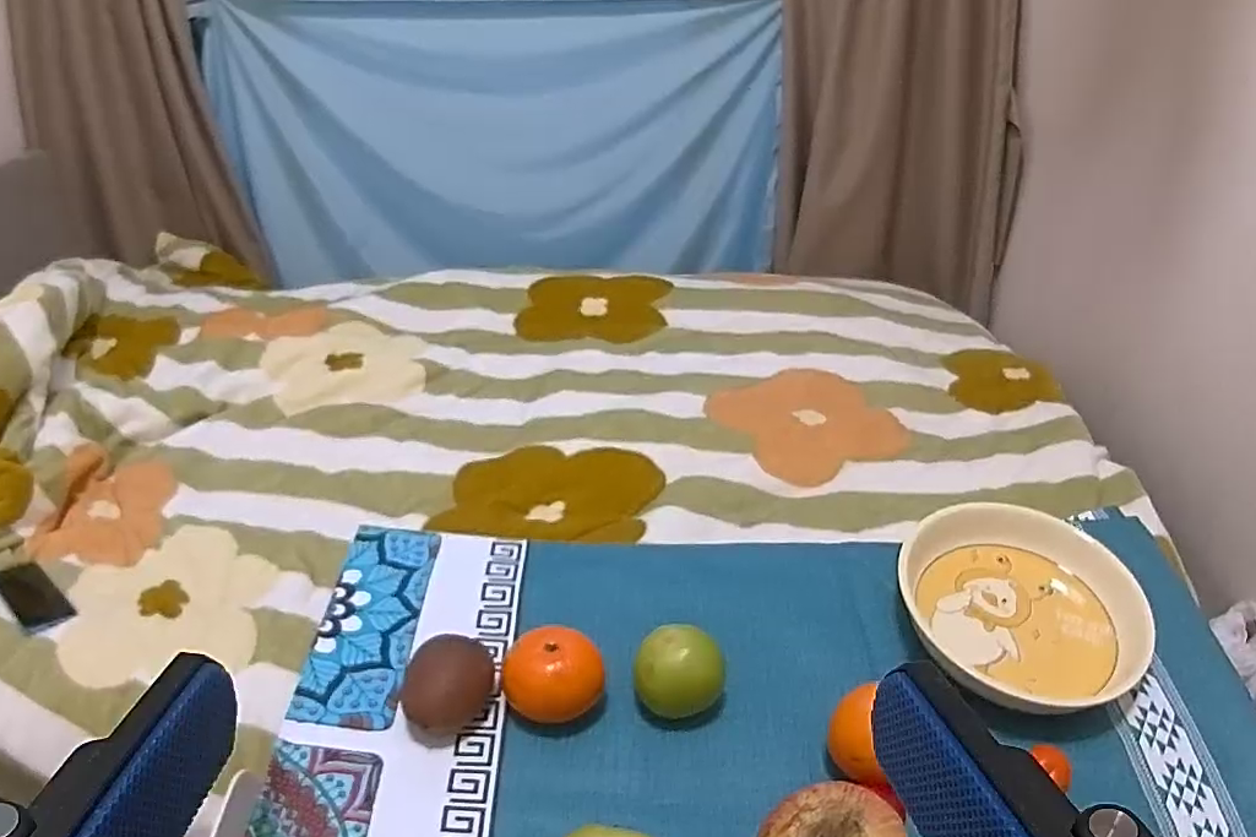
[request] Would a stick that only spans the distance from the camera to the kiwi be long enough to touch the phone from the camera?
[reply] no
[request] Suppose the kiwi and the phone swapped spots. In the image, which side of the phone would the kiwi then be on: right or left?
[reply] left
[request] If a detector's box for the phone landed squarely on the kiwi, is the box displaced to the left or right of where it belongs?
[reply] right
[request] A rope from the camera is just long enough to reach the kiwi. Would it reach the phone too?
[reply] no
